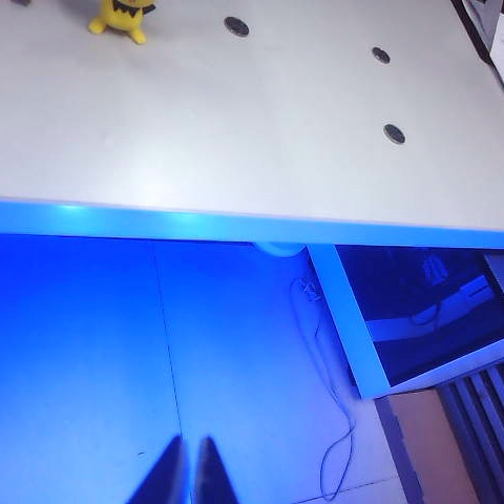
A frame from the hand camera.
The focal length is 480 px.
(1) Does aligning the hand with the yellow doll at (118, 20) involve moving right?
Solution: no
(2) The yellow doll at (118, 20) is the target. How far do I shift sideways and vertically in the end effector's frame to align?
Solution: left: 6.0 cm and up: 6.4 cm
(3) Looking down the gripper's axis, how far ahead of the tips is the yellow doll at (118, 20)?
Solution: 22.9 cm
